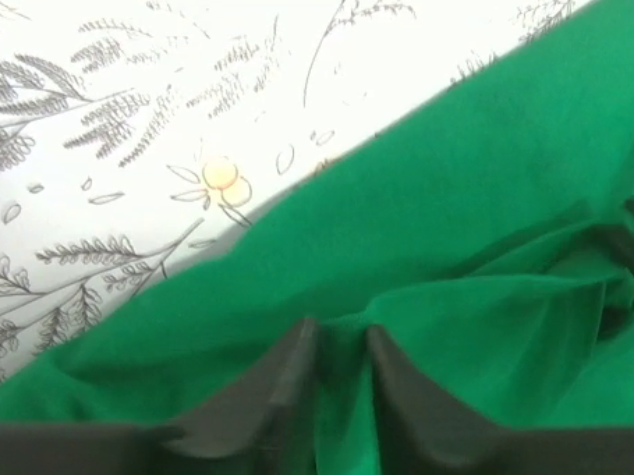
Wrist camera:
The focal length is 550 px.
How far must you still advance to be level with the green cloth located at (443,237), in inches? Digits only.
2
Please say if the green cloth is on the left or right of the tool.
right
